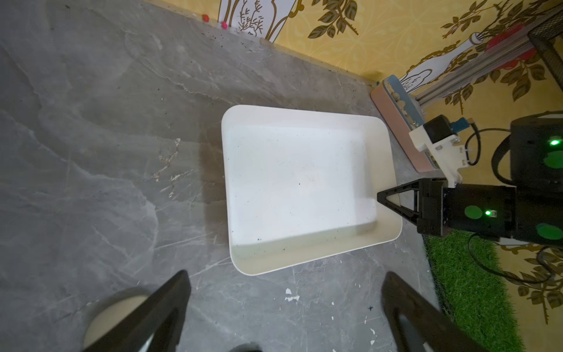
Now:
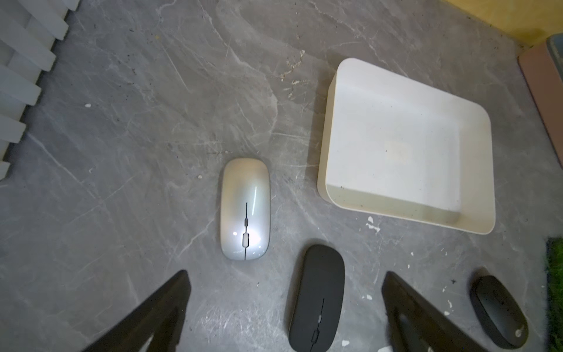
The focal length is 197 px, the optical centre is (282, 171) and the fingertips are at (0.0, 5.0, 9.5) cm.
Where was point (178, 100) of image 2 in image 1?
out of view
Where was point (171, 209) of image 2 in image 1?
out of view
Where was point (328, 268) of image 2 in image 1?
out of view
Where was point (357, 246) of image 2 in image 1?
[280, 328]
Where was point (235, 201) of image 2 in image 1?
out of view
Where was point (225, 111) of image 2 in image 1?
[77, 249]
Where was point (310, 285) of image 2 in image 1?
out of view
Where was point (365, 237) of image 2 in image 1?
[286, 313]
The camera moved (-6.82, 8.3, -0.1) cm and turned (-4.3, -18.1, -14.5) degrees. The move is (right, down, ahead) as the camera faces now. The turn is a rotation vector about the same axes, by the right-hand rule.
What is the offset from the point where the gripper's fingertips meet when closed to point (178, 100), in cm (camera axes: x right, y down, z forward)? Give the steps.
Same point in image 1: out of view, so can't triangulate
Estimated depth ~ 24.0 cm
Right of the camera ~ -12.7 cm
Down from the camera ~ -8.0 cm
From the fingertips = (right, down, depth) - fingertips = (-12.7, -8.0, 24.0) - (0.0, 5.0, 9.5) = (-12.7, -13.0, 14.5) cm
Would the fingertips close on that exact spot? no
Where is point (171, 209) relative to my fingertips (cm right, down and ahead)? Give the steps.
Same point in image 1: out of view, so can't triangulate
Estimated depth ~ 22.2 cm
Right of the camera ~ -12.5 cm
Down from the camera ~ 4.0 cm
From the fingertips = (right, down, depth) - fingertips = (-12.5, 4.0, 22.2) - (0.0, 5.0, 9.5) = (-12.5, -1.0, 12.7) cm
Would the fingertips close on that exact spot? no
